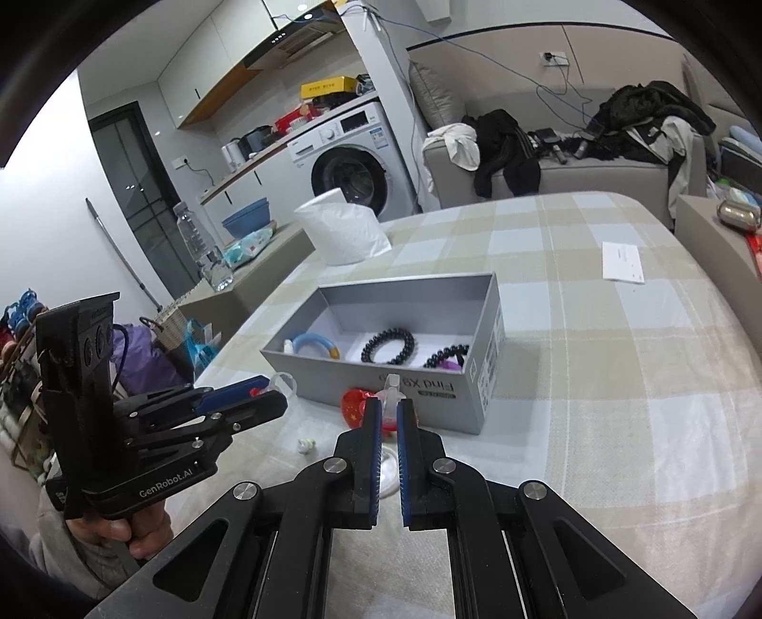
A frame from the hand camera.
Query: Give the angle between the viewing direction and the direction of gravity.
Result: 59 degrees
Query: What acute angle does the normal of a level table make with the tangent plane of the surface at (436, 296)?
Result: 2 degrees
